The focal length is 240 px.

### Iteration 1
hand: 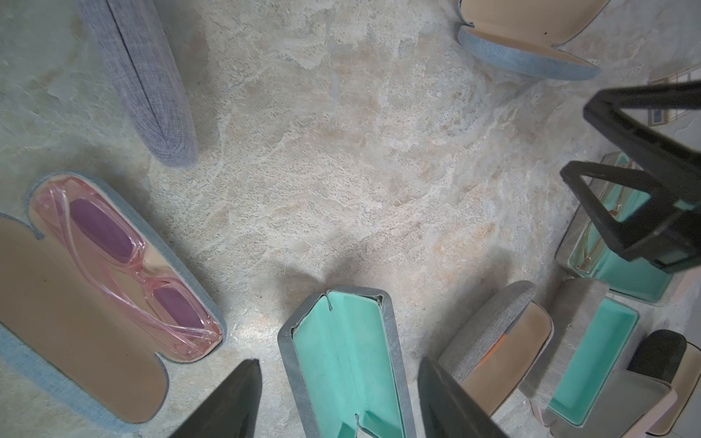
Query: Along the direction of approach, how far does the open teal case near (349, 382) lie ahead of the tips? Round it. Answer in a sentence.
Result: It's 10 centimeters.
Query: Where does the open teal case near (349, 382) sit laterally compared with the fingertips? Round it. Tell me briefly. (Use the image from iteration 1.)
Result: Probably 1 centimeter right.

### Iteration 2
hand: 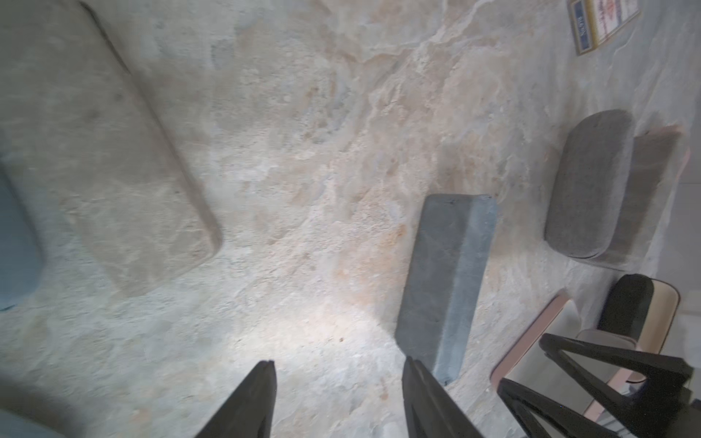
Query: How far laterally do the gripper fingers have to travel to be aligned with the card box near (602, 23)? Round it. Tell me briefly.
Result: 29 centimeters right, approximately.

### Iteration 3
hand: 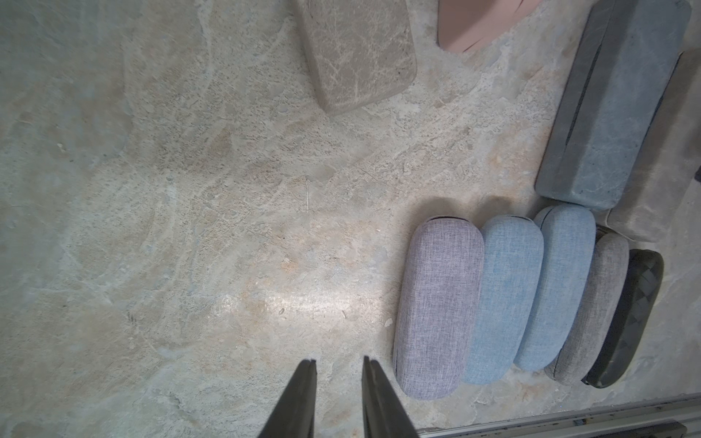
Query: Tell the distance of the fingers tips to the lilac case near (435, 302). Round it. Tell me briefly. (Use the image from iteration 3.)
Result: About 13 centimeters straight-line.
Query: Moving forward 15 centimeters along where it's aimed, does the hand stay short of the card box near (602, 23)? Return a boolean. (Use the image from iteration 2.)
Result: true

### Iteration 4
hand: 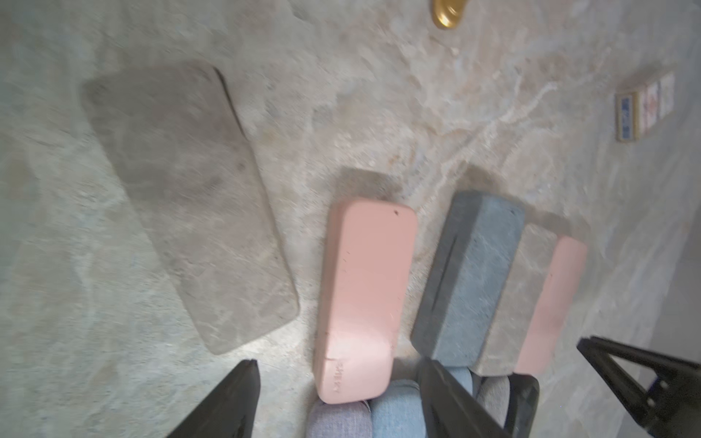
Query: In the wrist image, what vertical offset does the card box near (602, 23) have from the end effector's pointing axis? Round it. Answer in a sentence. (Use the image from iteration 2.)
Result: Jog 15 centimeters up.
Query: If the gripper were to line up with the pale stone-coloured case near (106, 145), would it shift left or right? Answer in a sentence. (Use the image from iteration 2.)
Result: That's left.
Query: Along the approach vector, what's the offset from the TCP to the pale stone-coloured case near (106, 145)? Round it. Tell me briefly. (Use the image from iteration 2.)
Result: Something like 9 centimeters.
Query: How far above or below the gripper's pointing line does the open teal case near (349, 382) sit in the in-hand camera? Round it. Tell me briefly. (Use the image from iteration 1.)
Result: A correction of 17 centimeters down.
